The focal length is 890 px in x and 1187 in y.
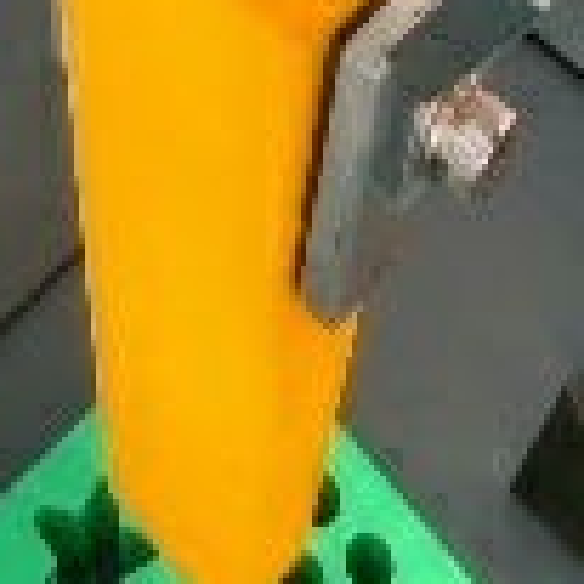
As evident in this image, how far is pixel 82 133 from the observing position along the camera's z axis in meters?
0.16

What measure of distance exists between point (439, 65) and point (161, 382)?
0.319 ft

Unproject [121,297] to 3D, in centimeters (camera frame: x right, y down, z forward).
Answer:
(-3.6, 0.1, 18.4)

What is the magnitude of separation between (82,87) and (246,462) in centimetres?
6.6

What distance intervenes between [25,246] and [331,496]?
199mm

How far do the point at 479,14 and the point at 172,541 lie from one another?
152 millimetres

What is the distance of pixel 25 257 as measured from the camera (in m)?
0.48

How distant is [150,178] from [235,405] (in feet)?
0.13

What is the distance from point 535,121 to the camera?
0.61m

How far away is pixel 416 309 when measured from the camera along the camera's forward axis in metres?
0.52

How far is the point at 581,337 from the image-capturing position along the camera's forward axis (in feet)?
1.74

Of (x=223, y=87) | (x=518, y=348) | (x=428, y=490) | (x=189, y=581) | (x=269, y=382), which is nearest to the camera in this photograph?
(x=223, y=87)

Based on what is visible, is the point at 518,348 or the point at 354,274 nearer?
the point at 354,274

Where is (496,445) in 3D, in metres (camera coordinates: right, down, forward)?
(0.106, 0.061, 0.488)

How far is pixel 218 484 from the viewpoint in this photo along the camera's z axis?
19.6cm

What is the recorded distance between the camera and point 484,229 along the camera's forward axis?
0.56m

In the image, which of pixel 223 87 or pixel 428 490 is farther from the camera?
pixel 428 490

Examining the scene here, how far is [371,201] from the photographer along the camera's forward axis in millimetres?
129

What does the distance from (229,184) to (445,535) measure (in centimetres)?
34.9

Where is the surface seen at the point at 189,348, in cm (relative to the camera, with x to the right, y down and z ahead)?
(-2.0, 0.8, 17.4)

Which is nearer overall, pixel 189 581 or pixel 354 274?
pixel 354 274

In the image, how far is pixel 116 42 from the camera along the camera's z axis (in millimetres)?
140

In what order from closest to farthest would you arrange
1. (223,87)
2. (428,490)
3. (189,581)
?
(223,87) → (189,581) → (428,490)
